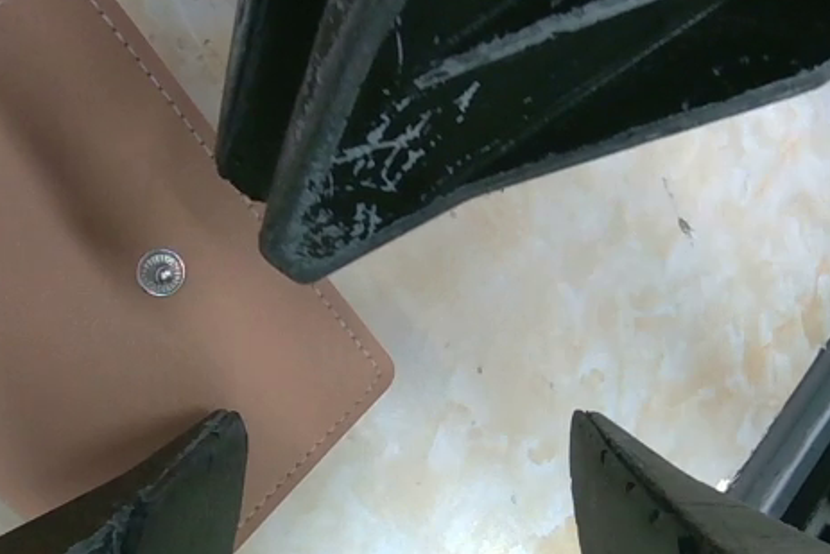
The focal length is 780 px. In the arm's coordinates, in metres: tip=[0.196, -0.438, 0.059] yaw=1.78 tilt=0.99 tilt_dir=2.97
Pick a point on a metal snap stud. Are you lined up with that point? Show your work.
Metal snap stud: at (162, 269)
Spot straight below the gripper: (361, 423)
Error right in the picture ≈ -0.043 m
Error up in the picture ≈ 0.031 m
Picture right, in the arm's axes = (cos(yaw), sin(yaw)) = (cos(1.78), sin(1.78)) = (-0.208, 0.978)
Picture up, in the arm's axes = (-sin(yaw), cos(yaw)) = (-0.978, -0.208)
Move = error right × picture right + error up × picture up = -0.043 × (-0.208, 0.978) + 0.031 × (-0.978, -0.208) = (-0.021, -0.049) m
Target = tip + move = (0.196, -0.438) + (-0.021, -0.049) = (0.175, -0.487) m
Distance to move = √((-0.021)² + (-0.049)²) = 0.053 m
Lined up (within 0.02 m)? 0.053 ≥ 0.02, so no
